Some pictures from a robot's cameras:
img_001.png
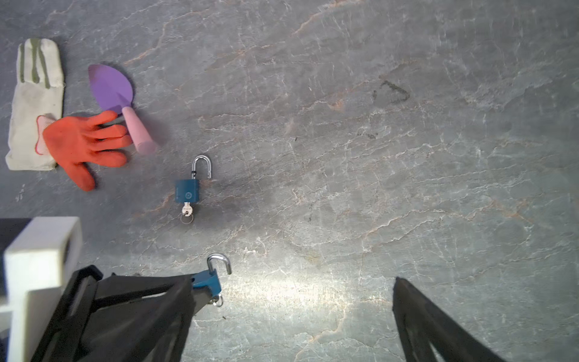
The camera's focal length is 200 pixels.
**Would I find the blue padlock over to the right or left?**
left

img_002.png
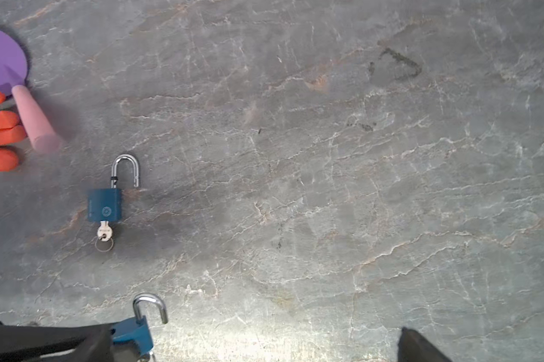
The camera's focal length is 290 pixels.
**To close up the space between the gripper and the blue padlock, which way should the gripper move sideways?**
left

